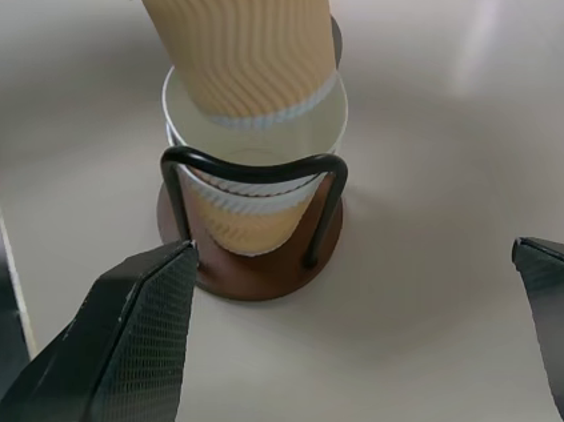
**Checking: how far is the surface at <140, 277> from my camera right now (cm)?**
Roughly 7.9 cm.

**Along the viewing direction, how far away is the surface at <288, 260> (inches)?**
That's 11.0 in.

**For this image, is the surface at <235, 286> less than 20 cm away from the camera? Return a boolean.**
False

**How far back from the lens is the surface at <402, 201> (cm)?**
About 31.1 cm.

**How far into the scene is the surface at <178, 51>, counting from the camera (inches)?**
The surface at <178, 51> sits about 6.1 in away.

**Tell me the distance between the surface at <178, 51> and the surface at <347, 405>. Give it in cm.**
Somewhere around 18.9 cm.

